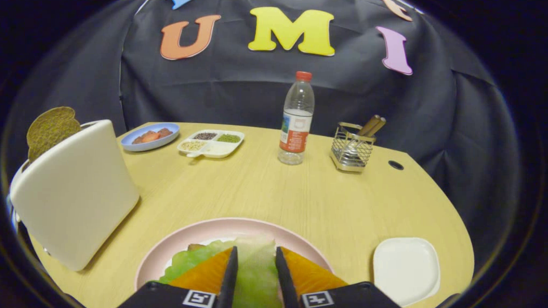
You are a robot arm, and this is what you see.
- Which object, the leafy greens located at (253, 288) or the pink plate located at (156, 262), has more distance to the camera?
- the pink plate
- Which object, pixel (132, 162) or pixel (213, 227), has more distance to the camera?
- pixel (132, 162)
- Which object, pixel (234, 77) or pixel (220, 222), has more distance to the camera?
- pixel (234, 77)
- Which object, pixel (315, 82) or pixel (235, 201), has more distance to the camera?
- pixel (315, 82)
